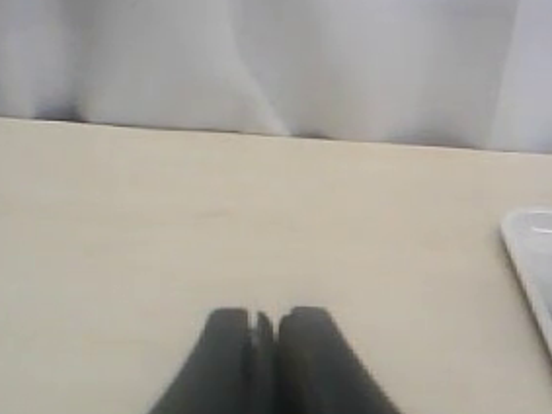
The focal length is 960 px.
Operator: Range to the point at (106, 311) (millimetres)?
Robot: About 493 mm
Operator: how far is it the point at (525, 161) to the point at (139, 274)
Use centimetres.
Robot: About 31.1 cm
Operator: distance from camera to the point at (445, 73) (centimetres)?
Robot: About 67.4 cm
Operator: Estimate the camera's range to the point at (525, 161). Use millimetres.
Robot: About 690 mm
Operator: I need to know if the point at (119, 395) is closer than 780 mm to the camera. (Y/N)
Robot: Y
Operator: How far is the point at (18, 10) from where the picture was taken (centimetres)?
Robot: About 64.5 cm
